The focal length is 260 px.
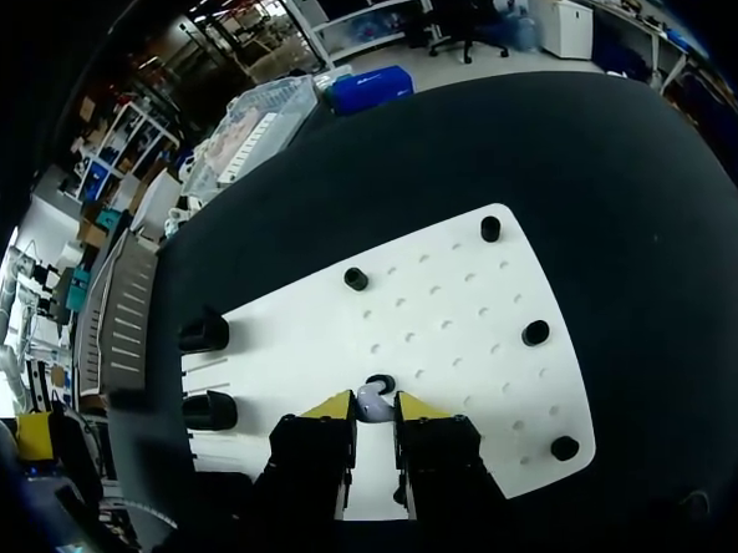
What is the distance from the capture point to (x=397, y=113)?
22.1 cm

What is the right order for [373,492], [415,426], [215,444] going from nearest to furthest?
1. [415,426]
2. [373,492]
3. [215,444]

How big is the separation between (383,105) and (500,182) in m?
0.161

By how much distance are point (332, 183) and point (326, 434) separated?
0.190 m

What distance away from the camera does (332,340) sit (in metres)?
0.147

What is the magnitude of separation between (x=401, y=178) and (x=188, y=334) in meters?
0.199

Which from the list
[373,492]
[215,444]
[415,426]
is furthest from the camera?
[215,444]

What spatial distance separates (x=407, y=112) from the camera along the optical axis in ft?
0.711

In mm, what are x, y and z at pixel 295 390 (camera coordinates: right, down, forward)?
(-45, 69, 145)

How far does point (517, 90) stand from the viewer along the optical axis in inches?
7.22

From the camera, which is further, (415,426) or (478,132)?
(478,132)

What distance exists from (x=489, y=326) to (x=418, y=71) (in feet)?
7.441

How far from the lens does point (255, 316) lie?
0.580 feet

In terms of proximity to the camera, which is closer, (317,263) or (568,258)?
(568,258)

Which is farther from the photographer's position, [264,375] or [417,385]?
[264,375]

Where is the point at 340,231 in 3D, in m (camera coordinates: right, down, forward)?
(-0.021, -0.033, 0.187)

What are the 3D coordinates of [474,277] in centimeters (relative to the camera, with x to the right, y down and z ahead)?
(5.5, 0.0, 13.0)

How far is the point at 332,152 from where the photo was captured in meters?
0.230

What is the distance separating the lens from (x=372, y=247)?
171mm

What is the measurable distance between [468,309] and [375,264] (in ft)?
0.196

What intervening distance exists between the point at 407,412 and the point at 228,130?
38.02 inches

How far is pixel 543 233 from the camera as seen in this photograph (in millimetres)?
131

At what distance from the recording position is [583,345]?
0.101 m
